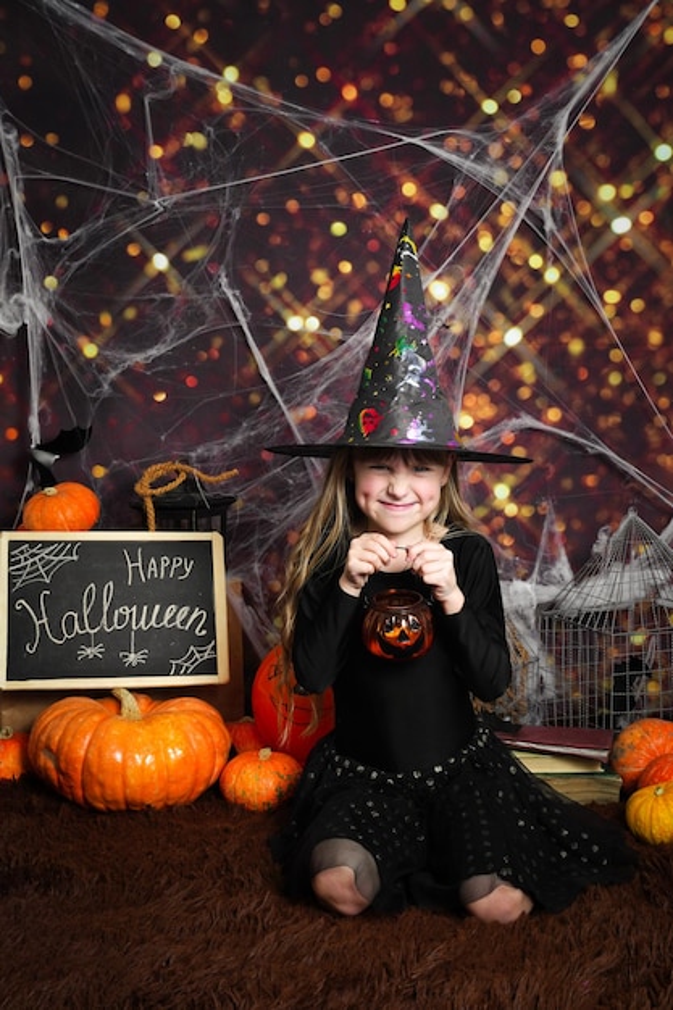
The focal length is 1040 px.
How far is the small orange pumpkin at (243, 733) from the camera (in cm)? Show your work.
Edge pixels: (242, 718), (250, 751)
Real size ≈ 8.8 cm
Size in the image = √((250 − 242)² + (751 − 718)²) = 34 px
Distance = focal length × real size ÷ size in the image = 1040 × 8.8 ÷ 34 = 269.2 cm
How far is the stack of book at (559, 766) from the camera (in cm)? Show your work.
Edge pixels: (494, 729), (612, 737)
Real size ≈ 27.2 cm
Size in the image = √((612 − 494)² + (737 − 729)²) = 118 px
Distance = focal length × real size ÷ size in the image = 1040 × 27.2 ÷ 118 = 239.7 cm
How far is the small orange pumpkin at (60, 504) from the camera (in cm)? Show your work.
Edge pixels: (23, 507), (100, 507)
Real size ≈ 20.6 cm
Size in the image = 100 − 23 = 77 px
Distance = focal length × real size ÷ size in the image = 1040 × 20.6 ÷ 77 = 278.2 cm
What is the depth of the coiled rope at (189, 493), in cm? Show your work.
Edge pixels: (137, 497), (234, 497)
Real size ≈ 25.8 cm
Size in the image = 234 − 137 = 97 px
Distance = focal length × real size ÷ size in the image = 1040 × 25.8 ÷ 97 = 276.6 cm
